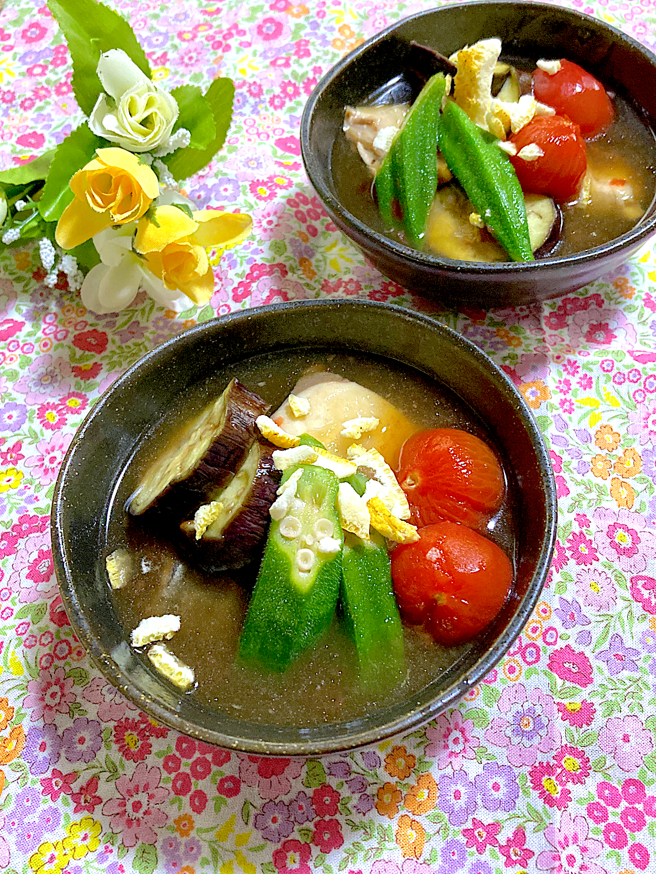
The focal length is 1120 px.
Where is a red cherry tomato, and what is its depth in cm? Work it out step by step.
Location: (450, 581)
Endpoints: (397, 546), (497, 613)
Size in pixels = √((497 - 397)² + (613 - 546)²) = 120 px
True size ≈ 3.3 cm
Distance from the camera = focal length · true size / size in pixels = 1120 · 3.3 / 120 = 30.8 cm
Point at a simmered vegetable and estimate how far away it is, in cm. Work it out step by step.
Location: (372, 607)
Endpoints: (353, 476), (384, 690)
Size in pixels = √((384 - 353)² + (690 - 476)²) = 216 px
True size ≈ 6.0 cm
Distance from the camera = focal length · true size / size in pixels = 1120 · 6.0 / 216 = 31.1 cm
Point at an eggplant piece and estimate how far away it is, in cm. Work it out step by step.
Location: (203, 452)
Endpoints: (140, 514), (259, 397)
Size in pixels = √((259 - 140)² + (514 - 397)²) = 167 px
True size ≈ 4.9 cm
Distance from the camera = focal length · true size / size in pixels = 1120 · 4.9 / 167 = 32.9 cm
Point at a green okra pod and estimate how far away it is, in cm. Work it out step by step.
Location: (412, 165)
Endpoints: (408, 240), (438, 73)
Size in pixels = √((438 - 408)² + (240 - 73)²) = 170 px
True size ≈ 6.1 cm
Distance from the camera = focal length · true size / size in pixels = 1120 · 6.1 / 170 = 40.2 cm
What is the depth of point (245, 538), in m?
0.312
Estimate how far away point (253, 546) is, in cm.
31.4
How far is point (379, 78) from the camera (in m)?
0.438
